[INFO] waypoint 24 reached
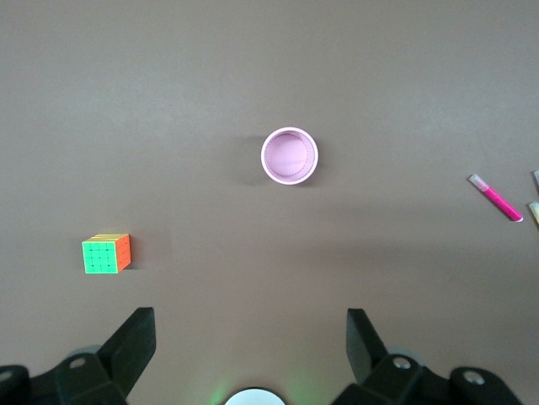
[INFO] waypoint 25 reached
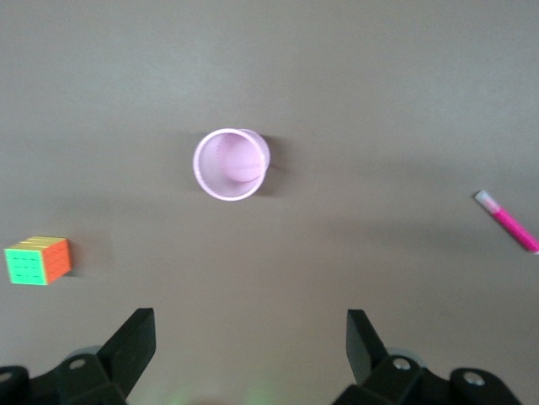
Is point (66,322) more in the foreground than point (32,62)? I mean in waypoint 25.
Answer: no
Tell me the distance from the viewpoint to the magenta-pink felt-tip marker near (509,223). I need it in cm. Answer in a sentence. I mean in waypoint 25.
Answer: The scene depth at the magenta-pink felt-tip marker near (509,223) is 48.1 centimetres.
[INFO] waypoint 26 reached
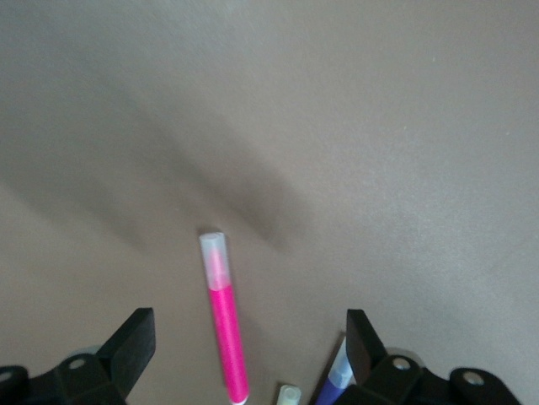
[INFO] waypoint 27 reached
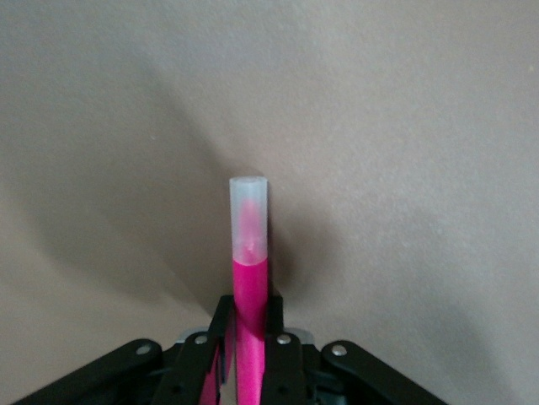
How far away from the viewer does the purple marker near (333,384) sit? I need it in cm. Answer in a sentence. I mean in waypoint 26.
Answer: The distance from the camera to the purple marker near (333,384) comes out to 23.8 centimetres.
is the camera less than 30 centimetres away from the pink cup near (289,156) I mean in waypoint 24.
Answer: no
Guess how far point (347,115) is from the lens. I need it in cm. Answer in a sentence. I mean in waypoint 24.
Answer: The z-distance from the camera to point (347,115) is 60.1 centimetres.
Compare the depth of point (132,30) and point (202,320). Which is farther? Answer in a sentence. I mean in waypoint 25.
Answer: Given point (132,30) and point (202,320), the farther one from the lens is point (202,320).
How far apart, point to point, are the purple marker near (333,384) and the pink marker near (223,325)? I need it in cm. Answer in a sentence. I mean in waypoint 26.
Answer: The segment joining the purple marker near (333,384) and the pink marker near (223,325) has a length of 9.3 centimetres.
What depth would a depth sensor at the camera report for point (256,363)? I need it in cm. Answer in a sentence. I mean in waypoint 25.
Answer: The z-distance from the camera to point (256,363) is 59.2 centimetres.
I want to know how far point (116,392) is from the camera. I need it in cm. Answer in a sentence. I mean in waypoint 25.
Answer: Along the camera's viewing axis, point (116,392) is 8.4 centimetres out.
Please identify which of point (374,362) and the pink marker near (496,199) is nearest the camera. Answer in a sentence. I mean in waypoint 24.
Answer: Comparing how far point (374,362) and the pink marker near (496,199) are from the camera, the nearer is point (374,362).
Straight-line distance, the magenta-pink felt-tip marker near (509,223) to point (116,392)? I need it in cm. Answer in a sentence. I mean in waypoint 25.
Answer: The actual distance between the magenta-pink felt-tip marker near (509,223) and point (116,392) is close to 55.9 centimetres.
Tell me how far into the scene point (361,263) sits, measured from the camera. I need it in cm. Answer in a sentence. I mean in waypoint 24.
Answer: The range from the camera to point (361,263) is 64.7 centimetres.
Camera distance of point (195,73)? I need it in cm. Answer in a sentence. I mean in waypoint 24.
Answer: In camera coordinates, point (195,73) has a depth of 58.6 centimetres.
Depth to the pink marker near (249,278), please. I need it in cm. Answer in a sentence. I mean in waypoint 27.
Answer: The image puts the pink marker near (249,278) at a depth of 14.0 centimetres.
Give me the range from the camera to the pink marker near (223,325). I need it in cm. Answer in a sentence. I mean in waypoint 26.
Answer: Measured from the camera, the pink marker near (223,325) is 22.6 centimetres away.
